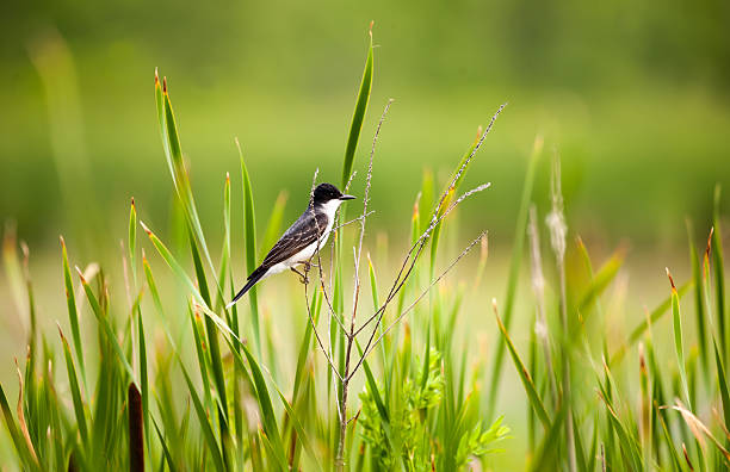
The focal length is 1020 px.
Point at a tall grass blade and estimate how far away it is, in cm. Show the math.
Pixel: (513, 272)
Opposite edges: (489, 415), (539, 136)
Span in pixels = √((539 - 489)² + (415 - 136)²) = 283 px
Real span ≈ 37.0 cm
Distance = focal length · real span / span in pixels = 1020 · 37.0 / 283 = 133.4 cm
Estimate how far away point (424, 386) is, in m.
1.260
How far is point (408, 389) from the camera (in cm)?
126.7
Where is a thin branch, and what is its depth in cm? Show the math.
Pixel: (362, 225)
Opposite edges: (345, 373), (390, 99)
Span in pixels = √((390 - 345)² + (373 - 99)²) = 278 px
Real span ≈ 29.0 cm
Distance = focal length · real span / span in pixels = 1020 · 29.0 / 278 = 106.4 cm
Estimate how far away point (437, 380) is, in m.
1.268
